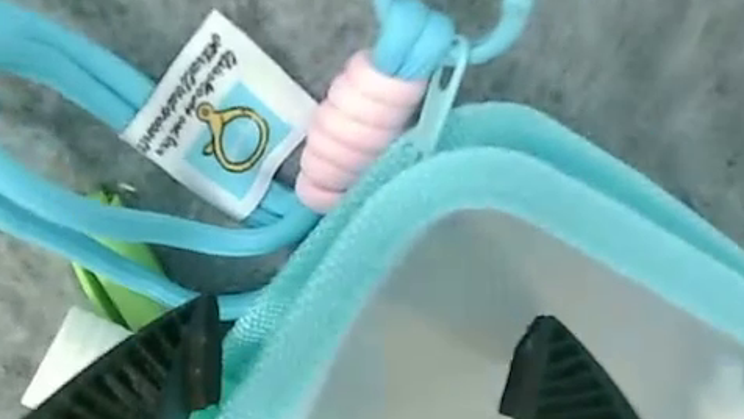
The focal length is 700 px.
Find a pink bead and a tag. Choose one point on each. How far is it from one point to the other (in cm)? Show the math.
Pink bead: pixel (368, 107), depth ≈ 11.8 cm
Tag: pixel (225, 114), depth ≈ 12.8 cm
Gap in the image plane ≈ 2.5 cm
Depth gap = 12.8 - 11.8 = 1.0 cm
Distance = √(gap in the image plane² + depth gap²) = √(2.5² + 1.0²) = 2.7 cm
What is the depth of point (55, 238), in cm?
12.5
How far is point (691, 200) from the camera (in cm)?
13.7
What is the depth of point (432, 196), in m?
0.114
